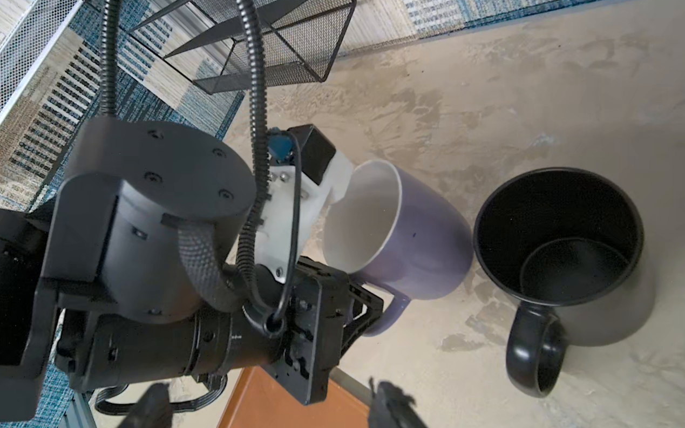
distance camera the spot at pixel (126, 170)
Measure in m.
Around 0.110 meters
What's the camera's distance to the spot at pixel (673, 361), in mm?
Around 270 millimeters
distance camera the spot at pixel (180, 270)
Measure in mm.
Around 124 millimeters
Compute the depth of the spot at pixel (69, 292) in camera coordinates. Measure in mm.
Around 118 millimeters
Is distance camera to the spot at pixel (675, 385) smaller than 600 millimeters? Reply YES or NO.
YES
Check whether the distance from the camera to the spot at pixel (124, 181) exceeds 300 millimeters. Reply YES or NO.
NO
